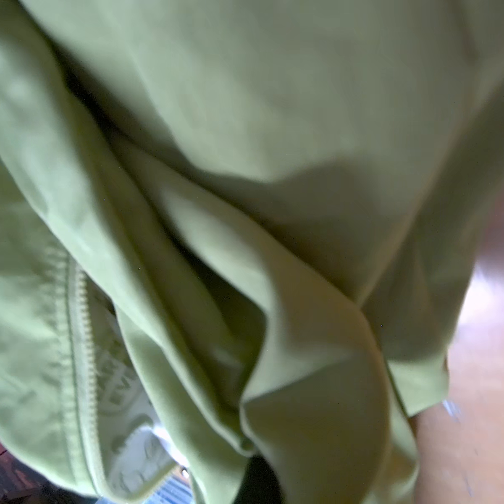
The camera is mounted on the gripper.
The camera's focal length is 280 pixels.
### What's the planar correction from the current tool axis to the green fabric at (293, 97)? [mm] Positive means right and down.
[4, -87]

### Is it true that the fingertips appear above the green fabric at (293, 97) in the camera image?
no

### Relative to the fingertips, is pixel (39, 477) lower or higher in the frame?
lower

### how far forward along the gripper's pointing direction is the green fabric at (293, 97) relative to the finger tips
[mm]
13

